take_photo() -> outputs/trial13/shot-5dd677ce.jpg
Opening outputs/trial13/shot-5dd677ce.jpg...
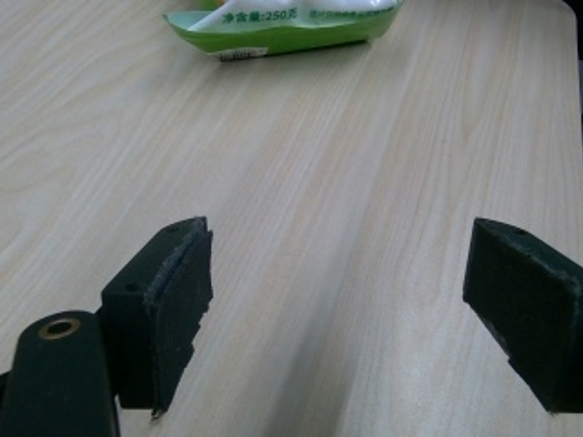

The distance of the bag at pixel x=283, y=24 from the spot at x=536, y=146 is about 153 millimetres.
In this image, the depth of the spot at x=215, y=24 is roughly 193 millimetres.
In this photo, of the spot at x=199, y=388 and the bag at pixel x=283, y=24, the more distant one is the bag at pixel x=283, y=24.
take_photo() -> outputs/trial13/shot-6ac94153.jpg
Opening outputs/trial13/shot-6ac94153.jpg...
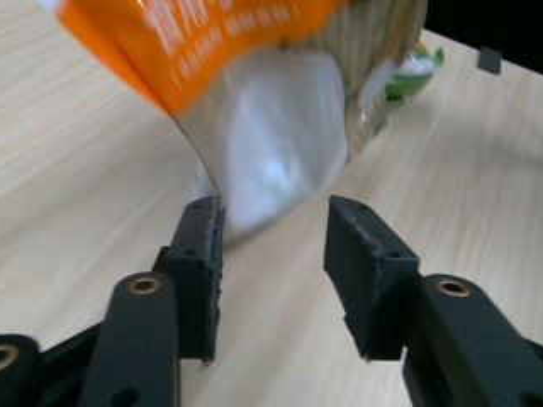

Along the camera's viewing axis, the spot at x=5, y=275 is 161 millimetres out.
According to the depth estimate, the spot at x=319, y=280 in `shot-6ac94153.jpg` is 193 millimetres from the camera.
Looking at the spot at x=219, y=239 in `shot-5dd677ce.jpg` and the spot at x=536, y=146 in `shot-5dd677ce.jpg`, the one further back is the spot at x=536, y=146 in `shot-5dd677ce.jpg`.
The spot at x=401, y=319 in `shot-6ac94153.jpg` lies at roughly 79 millimetres from the camera.
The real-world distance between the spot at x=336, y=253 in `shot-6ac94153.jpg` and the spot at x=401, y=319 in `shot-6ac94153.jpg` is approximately 25 millimetres.
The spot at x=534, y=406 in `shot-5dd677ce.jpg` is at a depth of 142 millimetres.
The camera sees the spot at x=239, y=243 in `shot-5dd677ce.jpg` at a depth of 165 millimetres.
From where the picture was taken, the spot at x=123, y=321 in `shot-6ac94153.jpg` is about 59 millimetres away.
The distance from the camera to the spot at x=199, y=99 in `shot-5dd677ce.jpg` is 205 millimetres.
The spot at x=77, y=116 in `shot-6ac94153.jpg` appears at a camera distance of 231 millimetres.
